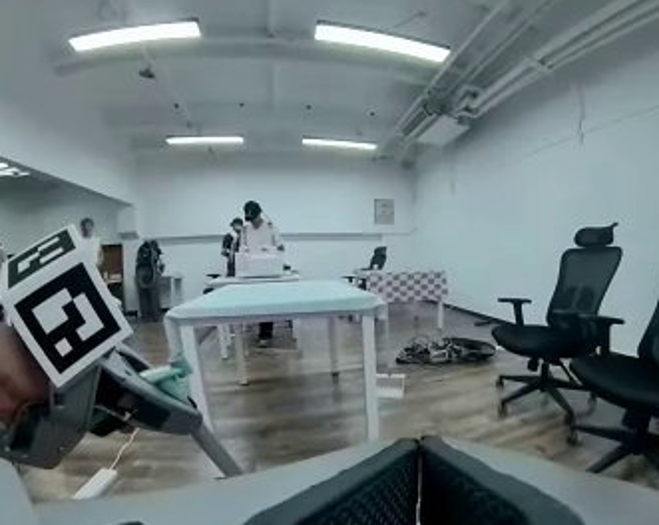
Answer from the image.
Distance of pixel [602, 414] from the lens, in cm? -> roughly 108.8 centimetres
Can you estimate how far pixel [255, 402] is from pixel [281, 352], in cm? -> roughly 107.0 centimetres
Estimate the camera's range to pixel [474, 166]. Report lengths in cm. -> roughly 399.3 centimetres
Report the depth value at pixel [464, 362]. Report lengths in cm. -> roughly 224.3 centimetres
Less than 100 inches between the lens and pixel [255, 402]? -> yes
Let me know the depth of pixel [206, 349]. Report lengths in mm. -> roughly 3340 millimetres
